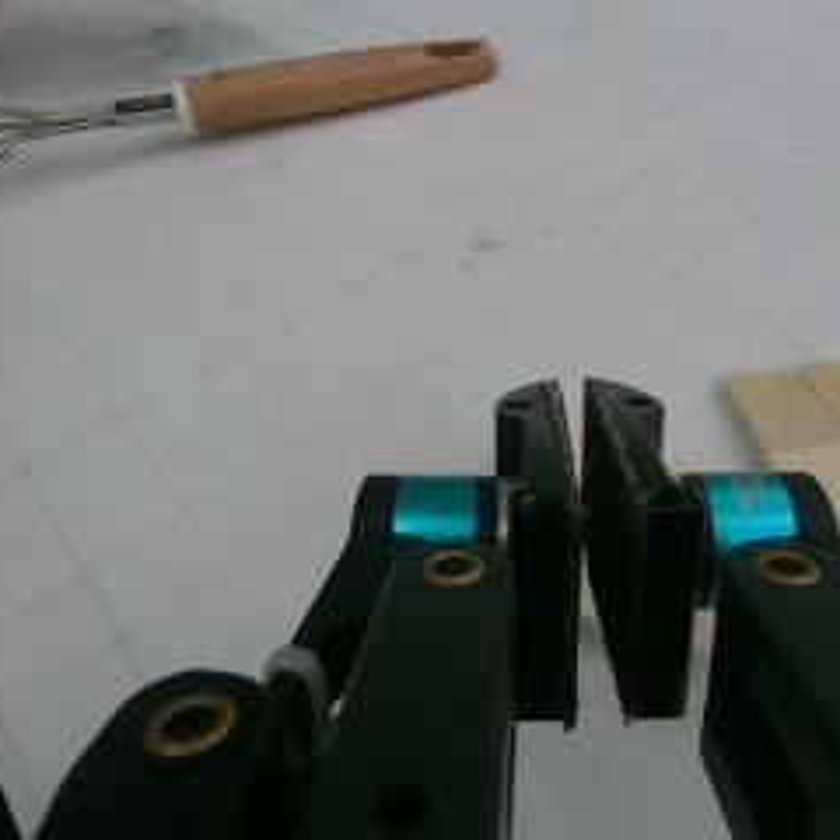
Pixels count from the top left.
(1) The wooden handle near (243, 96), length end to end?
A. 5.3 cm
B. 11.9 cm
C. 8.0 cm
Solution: B
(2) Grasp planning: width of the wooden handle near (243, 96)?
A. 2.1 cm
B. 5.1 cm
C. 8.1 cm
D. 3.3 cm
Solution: A
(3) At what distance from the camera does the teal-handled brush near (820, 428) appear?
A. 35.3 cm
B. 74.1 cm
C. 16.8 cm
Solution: C
